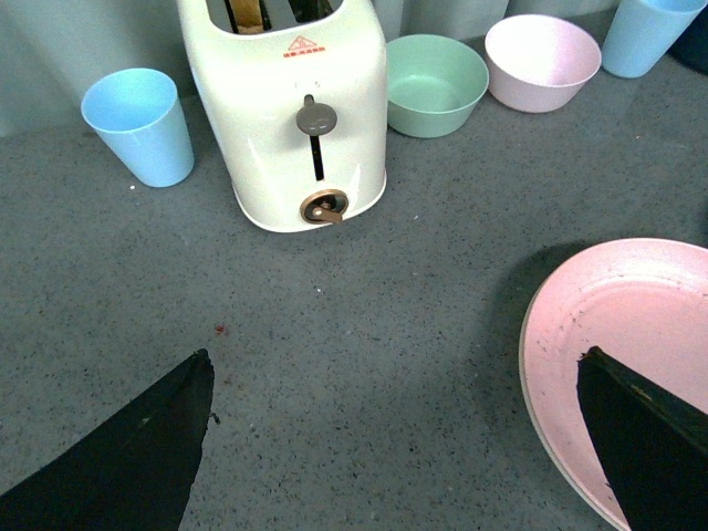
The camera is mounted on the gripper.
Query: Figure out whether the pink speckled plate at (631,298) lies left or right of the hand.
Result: right
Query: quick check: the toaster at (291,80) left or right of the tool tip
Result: left
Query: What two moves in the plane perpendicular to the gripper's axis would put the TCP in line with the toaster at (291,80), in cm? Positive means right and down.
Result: (-4.6, -3.7)
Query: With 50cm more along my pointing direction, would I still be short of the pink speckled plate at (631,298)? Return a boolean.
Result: false
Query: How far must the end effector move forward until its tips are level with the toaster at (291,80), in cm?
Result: 20.8
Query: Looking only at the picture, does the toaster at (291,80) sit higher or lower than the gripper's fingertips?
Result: higher
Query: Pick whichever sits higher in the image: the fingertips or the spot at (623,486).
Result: the fingertips
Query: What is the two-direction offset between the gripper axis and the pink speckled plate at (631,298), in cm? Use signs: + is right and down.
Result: (21.6, 12.6)
